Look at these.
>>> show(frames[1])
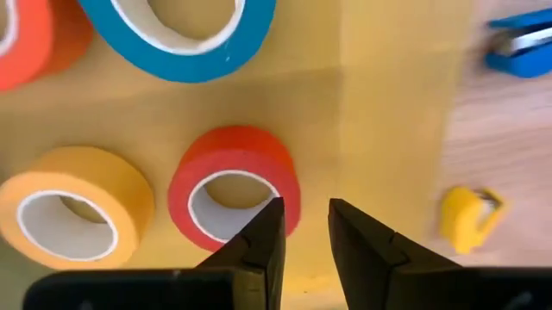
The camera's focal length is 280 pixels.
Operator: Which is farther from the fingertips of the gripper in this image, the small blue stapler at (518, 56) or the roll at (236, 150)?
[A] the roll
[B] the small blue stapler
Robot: B
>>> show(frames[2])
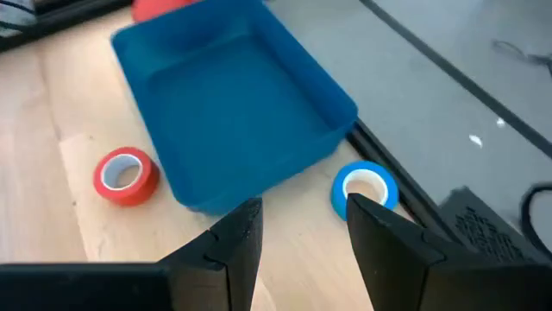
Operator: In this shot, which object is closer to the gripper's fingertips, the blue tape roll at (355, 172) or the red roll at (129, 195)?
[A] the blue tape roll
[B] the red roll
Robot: A
